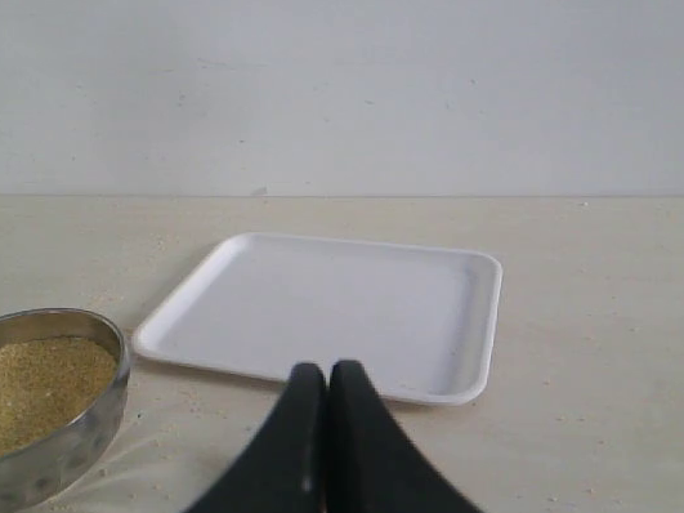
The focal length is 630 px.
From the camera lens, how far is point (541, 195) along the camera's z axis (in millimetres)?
672

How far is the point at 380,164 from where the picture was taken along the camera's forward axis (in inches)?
26.82

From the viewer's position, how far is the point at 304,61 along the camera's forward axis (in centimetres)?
63.5

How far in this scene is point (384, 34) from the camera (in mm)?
609

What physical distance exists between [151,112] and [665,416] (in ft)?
1.85

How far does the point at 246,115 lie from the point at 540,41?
0.30 m

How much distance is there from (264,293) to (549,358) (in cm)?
23.3

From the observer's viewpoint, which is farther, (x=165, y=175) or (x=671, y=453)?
(x=165, y=175)

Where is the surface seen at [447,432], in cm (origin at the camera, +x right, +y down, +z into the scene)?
(6.4, 10.7, 39.3)

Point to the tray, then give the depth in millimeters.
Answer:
(334, 302), 519 millimeters

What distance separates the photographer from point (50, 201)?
2.468 feet

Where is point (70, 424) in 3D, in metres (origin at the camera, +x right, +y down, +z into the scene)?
(-0.138, 0.085, 0.326)

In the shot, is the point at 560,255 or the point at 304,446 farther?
the point at 560,255

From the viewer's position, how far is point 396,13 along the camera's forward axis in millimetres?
597

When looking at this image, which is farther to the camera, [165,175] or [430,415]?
[165,175]

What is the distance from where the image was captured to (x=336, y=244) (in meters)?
0.60

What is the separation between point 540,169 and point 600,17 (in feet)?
0.50

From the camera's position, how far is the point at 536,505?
1.131 ft
